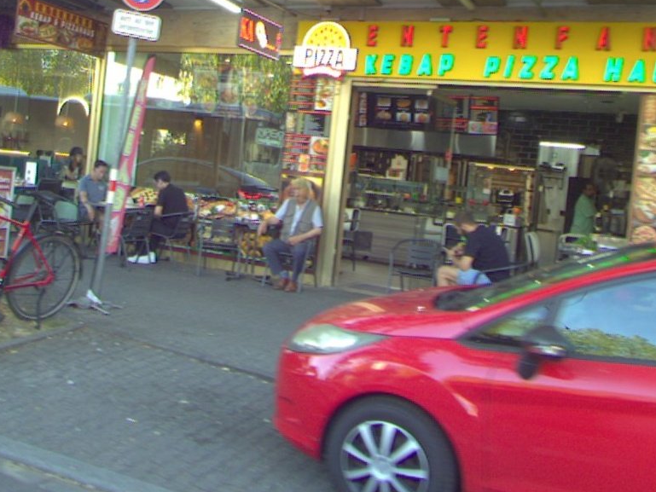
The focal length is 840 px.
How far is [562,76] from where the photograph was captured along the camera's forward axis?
30.3 feet

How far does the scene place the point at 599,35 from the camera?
911 cm

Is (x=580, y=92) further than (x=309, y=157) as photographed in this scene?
No

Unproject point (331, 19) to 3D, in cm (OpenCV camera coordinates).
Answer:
(3, -266, 1020)

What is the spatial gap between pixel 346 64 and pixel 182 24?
99.6 inches

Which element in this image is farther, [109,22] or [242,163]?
[242,163]

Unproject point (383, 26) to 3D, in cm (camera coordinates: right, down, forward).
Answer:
(63, -249, 996)

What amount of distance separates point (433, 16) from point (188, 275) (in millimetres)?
4122

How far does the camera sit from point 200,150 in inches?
527

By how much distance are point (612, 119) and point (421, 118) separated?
3.54 meters

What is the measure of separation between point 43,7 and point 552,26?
6.11 m

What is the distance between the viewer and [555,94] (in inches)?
373

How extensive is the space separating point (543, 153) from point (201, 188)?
716 centimetres

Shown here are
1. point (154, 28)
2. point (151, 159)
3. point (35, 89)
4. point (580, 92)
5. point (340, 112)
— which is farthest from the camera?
point (35, 89)

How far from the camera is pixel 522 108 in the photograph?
15131mm

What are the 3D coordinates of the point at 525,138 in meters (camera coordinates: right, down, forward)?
(3.40, -1.84, 15.28)

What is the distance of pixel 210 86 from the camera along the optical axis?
36.5 ft

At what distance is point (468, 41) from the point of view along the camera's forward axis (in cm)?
959

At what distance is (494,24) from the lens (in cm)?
951

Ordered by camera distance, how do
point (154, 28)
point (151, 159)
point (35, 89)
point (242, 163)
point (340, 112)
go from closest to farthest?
point (340, 112) < point (154, 28) < point (151, 159) < point (242, 163) < point (35, 89)

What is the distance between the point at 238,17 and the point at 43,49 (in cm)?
334

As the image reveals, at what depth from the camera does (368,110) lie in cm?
1365

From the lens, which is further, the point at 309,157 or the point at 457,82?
the point at 309,157
